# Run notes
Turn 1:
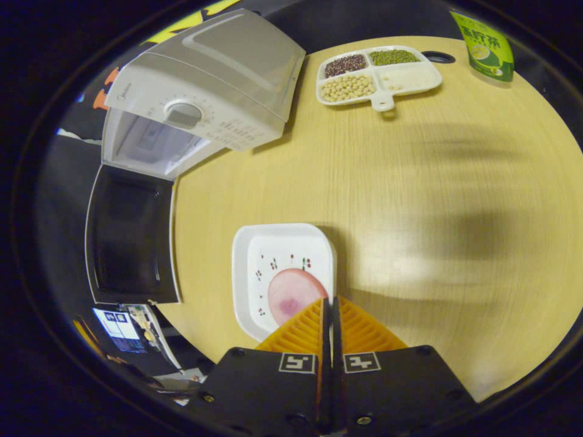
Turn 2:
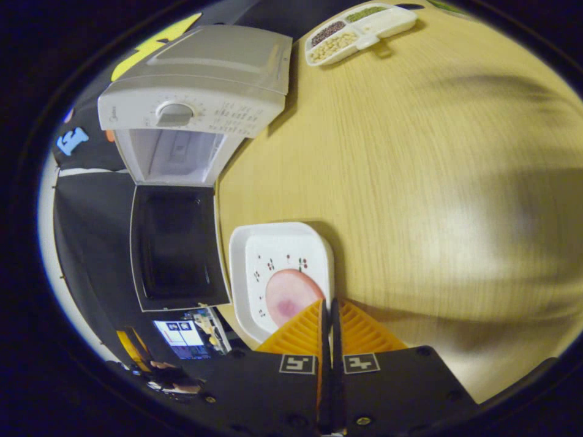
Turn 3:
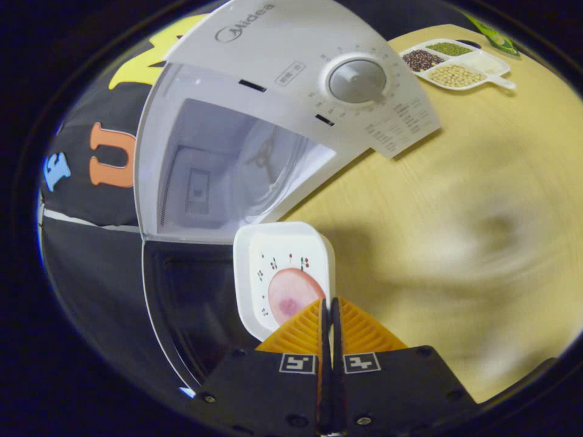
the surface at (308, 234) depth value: 6.6 in
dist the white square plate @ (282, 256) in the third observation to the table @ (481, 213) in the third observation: 8.1 in
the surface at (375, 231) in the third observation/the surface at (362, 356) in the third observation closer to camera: the surface at (362, 356) in the third observation
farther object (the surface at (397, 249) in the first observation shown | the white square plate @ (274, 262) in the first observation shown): the white square plate @ (274, 262) in the first observation shown
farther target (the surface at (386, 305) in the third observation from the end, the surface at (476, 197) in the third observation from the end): the surface at (386, 305) in the third observation from the end
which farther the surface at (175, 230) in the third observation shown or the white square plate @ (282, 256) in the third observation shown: the surface at (175, 230) in the third observation shown
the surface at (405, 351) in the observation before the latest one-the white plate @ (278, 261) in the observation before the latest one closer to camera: the surface at (405, 351) in the observation before the latest one
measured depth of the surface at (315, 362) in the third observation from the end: 2.3 in
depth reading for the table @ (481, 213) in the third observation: 4.6 in
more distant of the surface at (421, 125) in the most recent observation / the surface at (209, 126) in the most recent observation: the surface at (209, 126) in the most recent observation
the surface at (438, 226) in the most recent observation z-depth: 6.1 in
